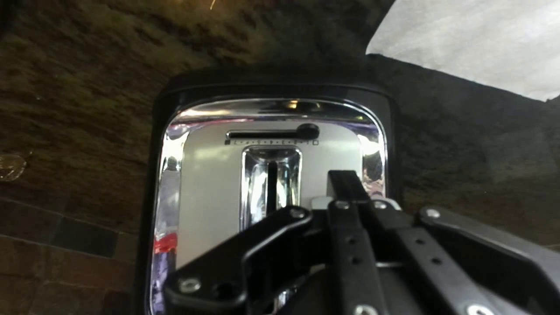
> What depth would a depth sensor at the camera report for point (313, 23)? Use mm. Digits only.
191
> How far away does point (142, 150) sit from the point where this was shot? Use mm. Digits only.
327
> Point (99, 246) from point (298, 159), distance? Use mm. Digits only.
492
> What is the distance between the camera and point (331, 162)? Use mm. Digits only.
188
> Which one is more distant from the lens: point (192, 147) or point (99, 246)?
point (99, 246)
